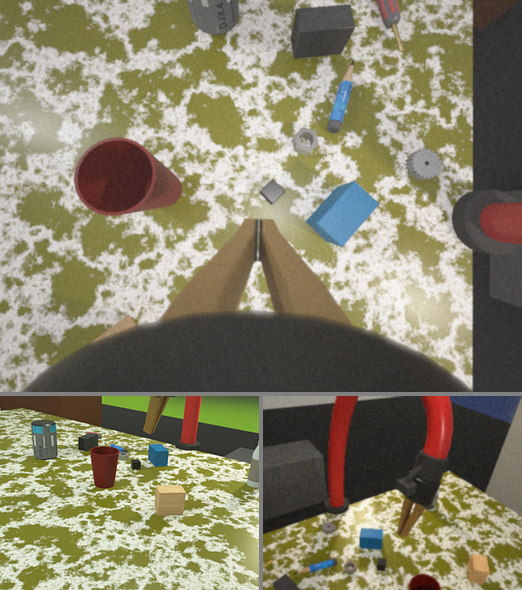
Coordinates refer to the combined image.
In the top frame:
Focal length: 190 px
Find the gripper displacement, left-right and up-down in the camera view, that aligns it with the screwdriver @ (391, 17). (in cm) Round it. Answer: Translate 20 cm right and 27 cm up.
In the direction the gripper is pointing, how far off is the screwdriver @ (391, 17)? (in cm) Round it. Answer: Roughly 20 cm ahead of the tips.
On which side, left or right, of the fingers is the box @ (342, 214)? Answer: It's right for the box @ (342, 214).
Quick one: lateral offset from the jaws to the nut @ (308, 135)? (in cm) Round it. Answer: About 7 cm right.
